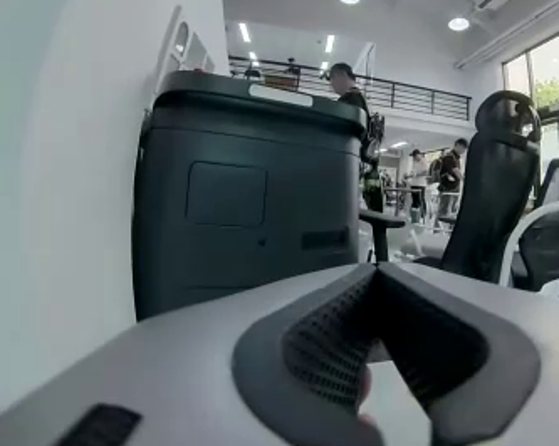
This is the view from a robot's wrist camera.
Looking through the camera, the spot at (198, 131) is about 513 mm away.
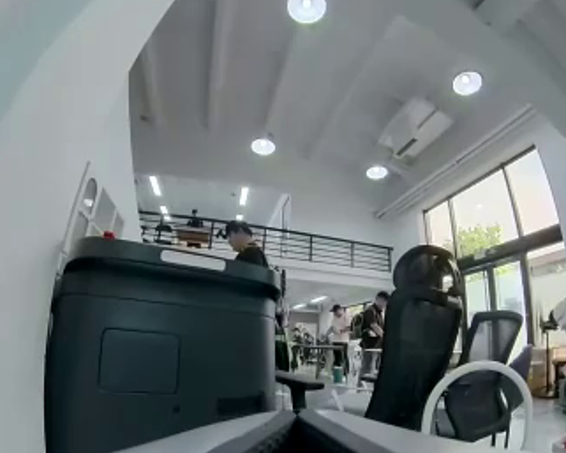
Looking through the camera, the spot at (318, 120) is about 6160 mm away.
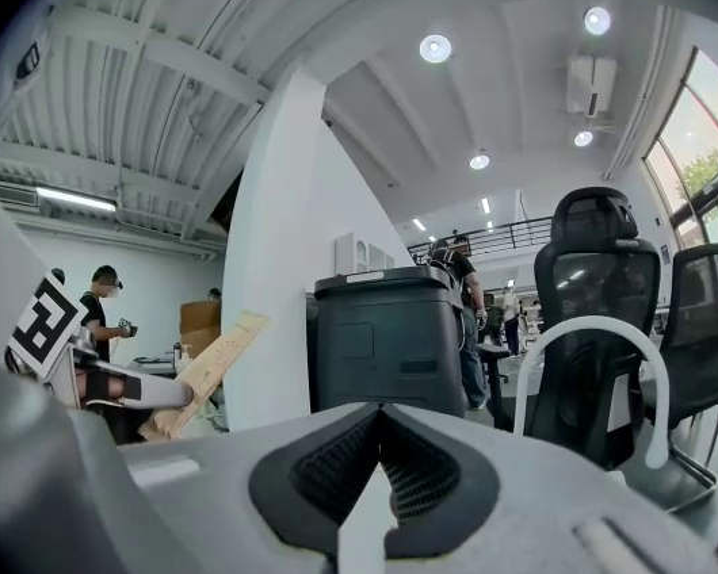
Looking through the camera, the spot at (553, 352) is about 384 mm away.
